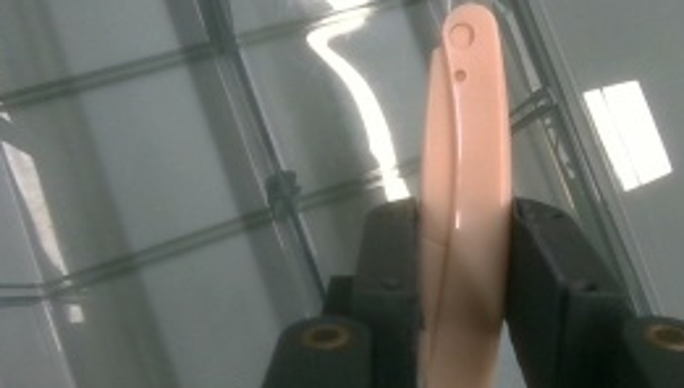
<question>Where in the image do you see the pink strip, and how far from the camera (in centimetres)?</question>
<answer>(459, 234), 8.4 cm</answer>
<question>How far is pixel (85, 245) away from pixel (598, 72)?</question>
<answer>That's roughly 15.5 cm.</answer>
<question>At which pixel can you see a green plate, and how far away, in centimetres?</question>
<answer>I can't tell, because I don't see any green plate.</answer>
